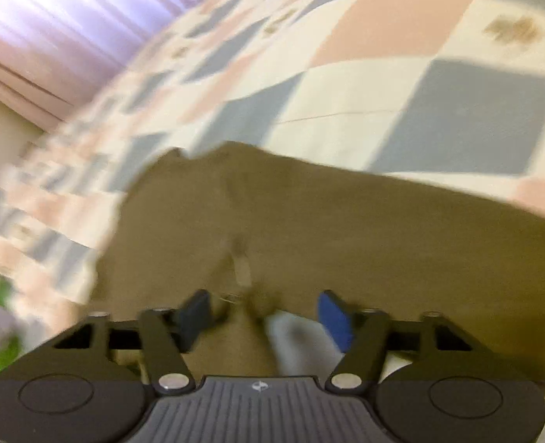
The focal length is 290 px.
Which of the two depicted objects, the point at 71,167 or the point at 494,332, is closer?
the point at 494,332

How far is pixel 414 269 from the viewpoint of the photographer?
0.17 metres

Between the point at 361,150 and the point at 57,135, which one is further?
the point at 57,135

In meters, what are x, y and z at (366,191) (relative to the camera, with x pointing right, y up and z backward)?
(0.071, 0.023, -0.210)

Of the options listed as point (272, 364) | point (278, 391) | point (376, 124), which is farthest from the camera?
point (376, 124)

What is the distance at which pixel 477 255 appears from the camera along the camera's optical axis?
0.14 m

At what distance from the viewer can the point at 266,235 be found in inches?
9.69

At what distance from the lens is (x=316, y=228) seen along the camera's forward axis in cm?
22.2

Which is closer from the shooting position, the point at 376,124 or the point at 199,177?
the point at 376,124

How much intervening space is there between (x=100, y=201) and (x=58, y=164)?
0.51 metres

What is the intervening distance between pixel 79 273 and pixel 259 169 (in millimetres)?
435

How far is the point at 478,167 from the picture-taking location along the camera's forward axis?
170 millimetres

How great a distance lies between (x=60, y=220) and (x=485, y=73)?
91.3cm

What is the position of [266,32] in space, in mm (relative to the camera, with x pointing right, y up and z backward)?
(-7, 327, -424)

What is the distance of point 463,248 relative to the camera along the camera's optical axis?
0.500ft

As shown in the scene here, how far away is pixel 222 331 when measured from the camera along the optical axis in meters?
0.22

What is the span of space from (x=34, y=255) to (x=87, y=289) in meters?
0.43

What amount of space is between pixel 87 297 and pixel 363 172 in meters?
0.44

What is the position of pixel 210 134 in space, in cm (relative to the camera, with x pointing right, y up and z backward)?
(-8.5, 11.9, -37.8)

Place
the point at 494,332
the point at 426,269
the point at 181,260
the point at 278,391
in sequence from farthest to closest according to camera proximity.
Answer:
the point at 181,260 > the point at 426,269 > the point at 494,332 > the point at 278,391

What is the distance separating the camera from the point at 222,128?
14.37 inches

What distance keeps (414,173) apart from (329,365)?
0.501 ft

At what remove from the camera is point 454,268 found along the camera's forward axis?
151 mm
